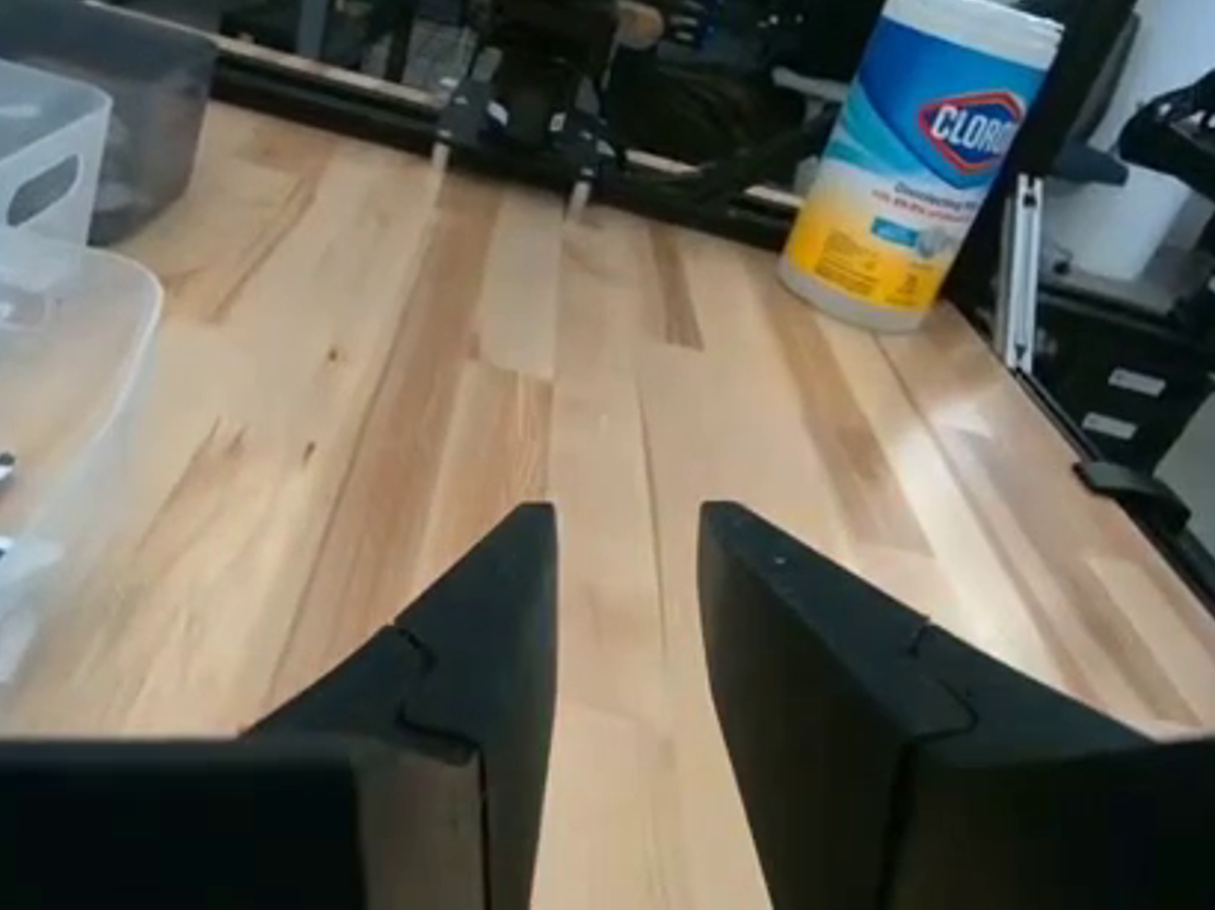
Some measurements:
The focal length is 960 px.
From one end to the other, the blue-yellow label located at (917, 125) is roughly 16.2 cm.
The z-distance from the camera to the blue-yellow label located at (917, 125) is 59.0 cm.
Width-wise, the blue-yellow label located at (917, 125) comes in at 10.2 cm.
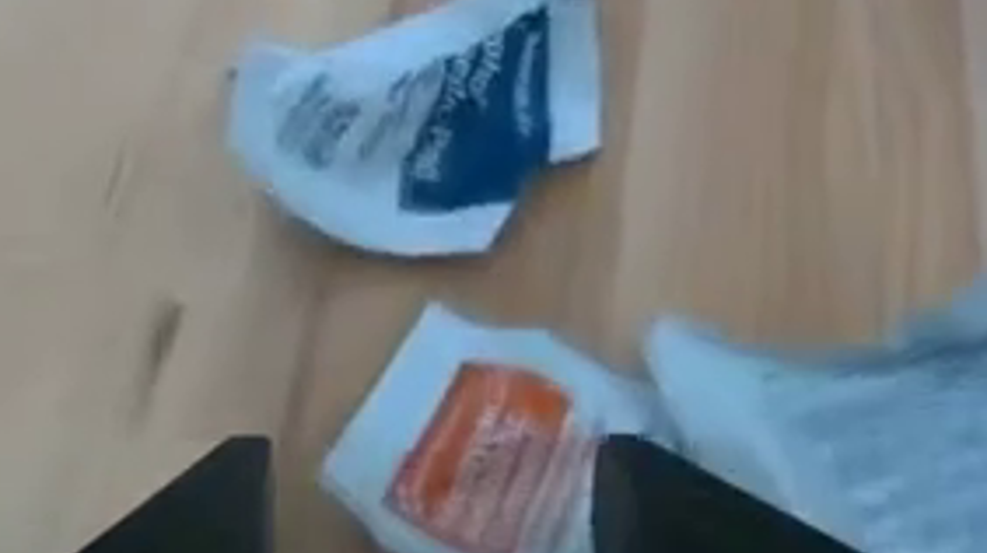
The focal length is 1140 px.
The z-distance from the camera to the blue-printed packet located at (421, 99) is 14.3 cm.
Width-wise, the blue-printed packet located at (421, 99) comes in at 4.5 cm.
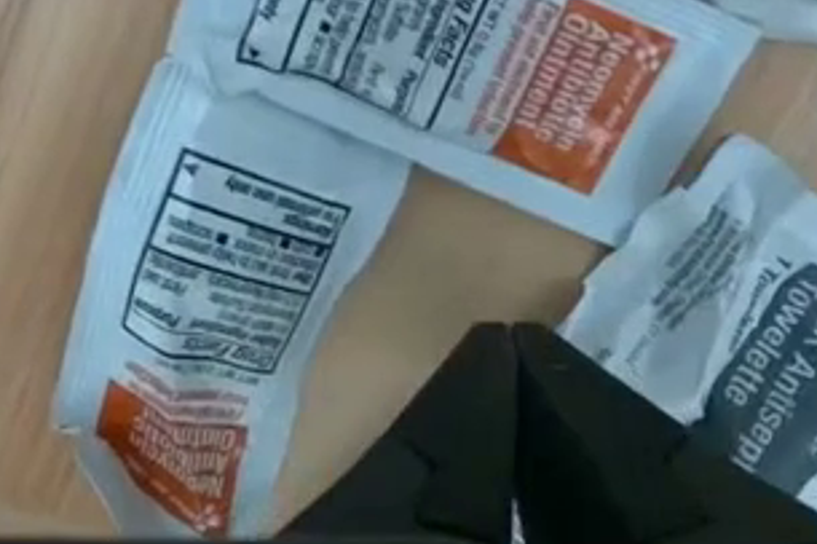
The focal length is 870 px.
The z-distance from the camera to the orange-print packet located at (210, 306) is 10.3 cm.
Width-wise, the orange-print packet located at (210, 306) comes in at 2.8 cm.
